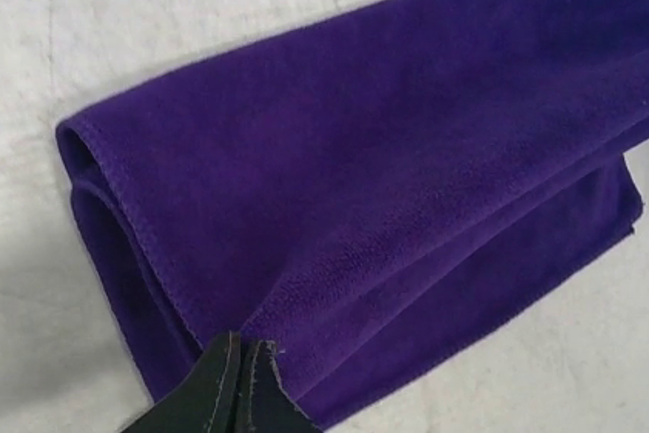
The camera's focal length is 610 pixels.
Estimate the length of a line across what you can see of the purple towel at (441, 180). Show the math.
True size ≈ 16.7 cm
Edge pixels: (372, 5), (499, 324)
Size in pixels = √((499 − 372)² + (324 − 5)²) = 343 px
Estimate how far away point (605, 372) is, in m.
0.364
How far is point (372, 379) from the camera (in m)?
0.276
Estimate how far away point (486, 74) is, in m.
0.288
